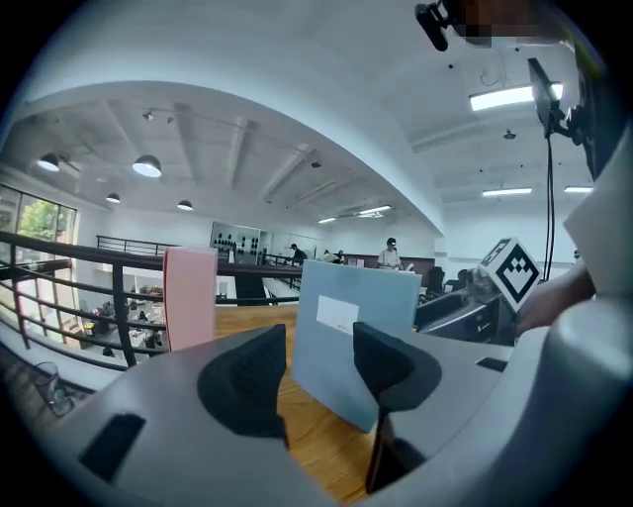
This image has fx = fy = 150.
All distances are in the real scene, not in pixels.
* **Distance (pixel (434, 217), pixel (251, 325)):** 4.13 m
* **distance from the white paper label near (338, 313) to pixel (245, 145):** 4.40 m
